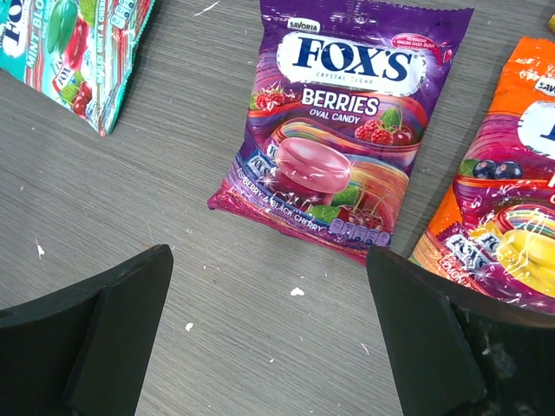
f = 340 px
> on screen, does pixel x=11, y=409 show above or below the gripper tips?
below
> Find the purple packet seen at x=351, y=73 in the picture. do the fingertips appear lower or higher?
lower
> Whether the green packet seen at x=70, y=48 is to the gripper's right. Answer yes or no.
no
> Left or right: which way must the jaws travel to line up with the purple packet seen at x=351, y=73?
right
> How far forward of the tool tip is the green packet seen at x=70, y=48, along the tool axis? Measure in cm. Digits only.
22.0
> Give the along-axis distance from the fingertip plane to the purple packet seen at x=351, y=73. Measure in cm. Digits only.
13.0
